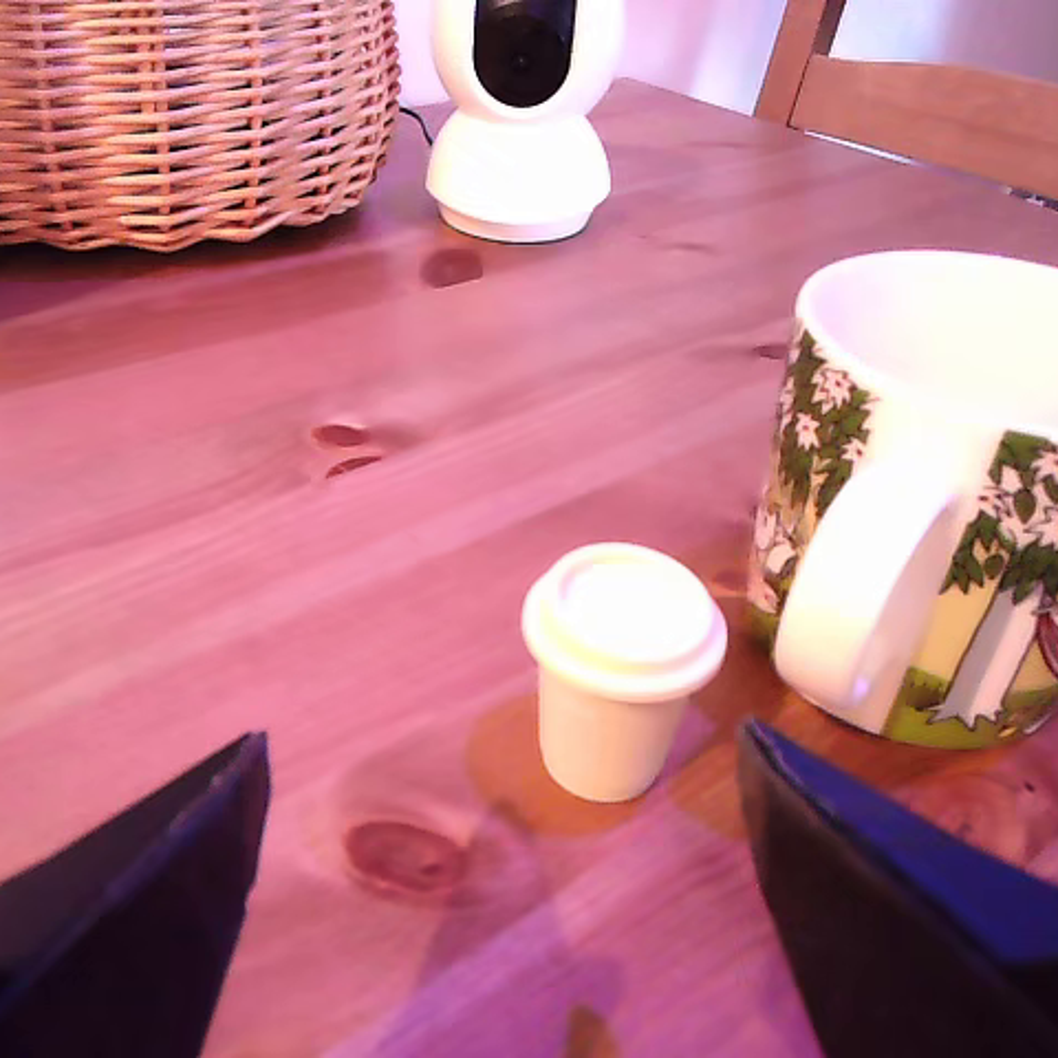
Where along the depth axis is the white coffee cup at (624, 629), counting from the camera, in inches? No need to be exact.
Somewhere near 7 in.
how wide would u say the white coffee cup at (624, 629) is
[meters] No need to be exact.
0.03 m wide.
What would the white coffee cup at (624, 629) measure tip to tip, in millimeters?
It's 48 mm long.
